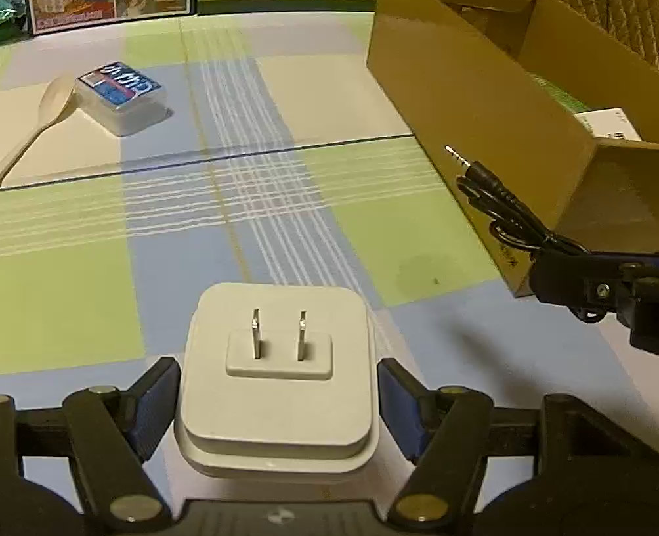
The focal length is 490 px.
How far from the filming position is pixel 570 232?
0.281m

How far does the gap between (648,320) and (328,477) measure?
10.1cm

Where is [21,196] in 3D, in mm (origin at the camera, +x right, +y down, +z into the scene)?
(-234, -53, 318)

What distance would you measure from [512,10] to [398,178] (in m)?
0.303

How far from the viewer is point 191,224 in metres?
0.327

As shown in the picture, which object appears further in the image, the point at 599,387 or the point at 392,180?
the point at 392,180

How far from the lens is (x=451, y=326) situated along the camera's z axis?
0.301m

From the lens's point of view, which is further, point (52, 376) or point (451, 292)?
point (451, 292)

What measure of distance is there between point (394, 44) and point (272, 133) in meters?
0.159

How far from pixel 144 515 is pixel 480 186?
0.586 feet

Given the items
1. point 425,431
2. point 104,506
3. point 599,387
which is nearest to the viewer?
point 104,506

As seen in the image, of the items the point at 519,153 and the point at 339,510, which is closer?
the point at 339,510

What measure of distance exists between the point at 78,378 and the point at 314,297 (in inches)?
6.38

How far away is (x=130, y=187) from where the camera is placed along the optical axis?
0.343 metres

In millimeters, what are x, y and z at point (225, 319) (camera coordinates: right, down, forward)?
(-31, 16, 144)

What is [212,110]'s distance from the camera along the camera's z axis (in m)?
0.425

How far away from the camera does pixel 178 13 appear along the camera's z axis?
562 mm

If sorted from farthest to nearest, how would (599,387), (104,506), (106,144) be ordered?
(106,144), (599,387), (104,506)

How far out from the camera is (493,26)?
513mm

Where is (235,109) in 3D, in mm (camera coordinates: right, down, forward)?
(-85, -146, 430)

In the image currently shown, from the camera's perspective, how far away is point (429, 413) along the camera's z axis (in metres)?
0.104

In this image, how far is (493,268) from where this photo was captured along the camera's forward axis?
341 mm

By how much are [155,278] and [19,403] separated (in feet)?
0.379
